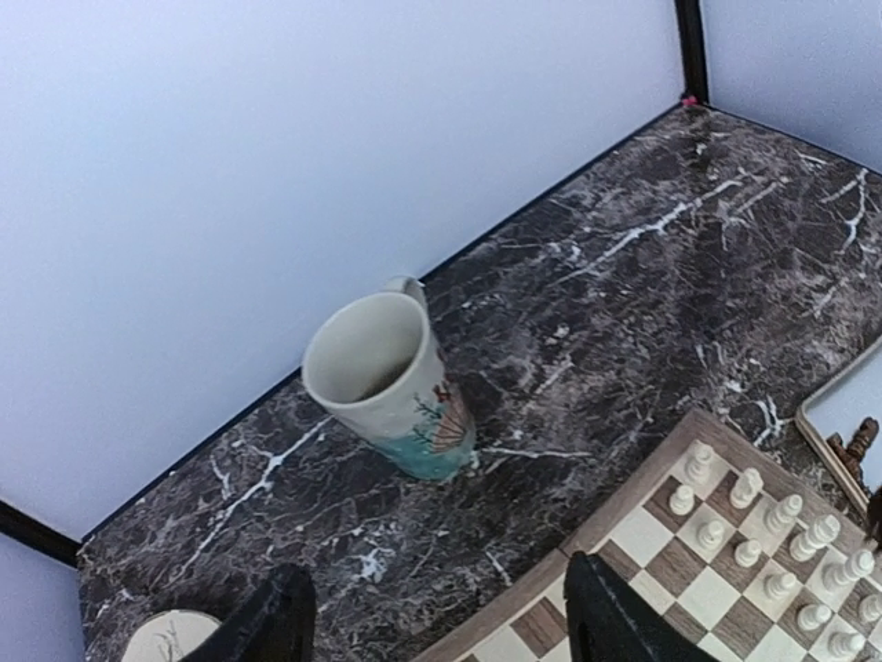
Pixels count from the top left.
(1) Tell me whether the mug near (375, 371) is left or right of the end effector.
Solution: Left, no doubt.
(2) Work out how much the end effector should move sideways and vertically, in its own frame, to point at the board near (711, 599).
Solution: Move the gripper 0.167 m to the right and 0.148 m down.
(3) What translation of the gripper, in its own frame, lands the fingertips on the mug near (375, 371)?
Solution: The hand-frame displacement from the fingertips to the mug near (375, 371) is 0.046 m to the left, 0.090 m down and 0.261 m forward.
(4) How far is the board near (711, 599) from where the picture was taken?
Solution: The depth is 0.219 m.
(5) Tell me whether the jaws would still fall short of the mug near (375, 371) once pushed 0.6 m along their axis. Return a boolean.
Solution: False
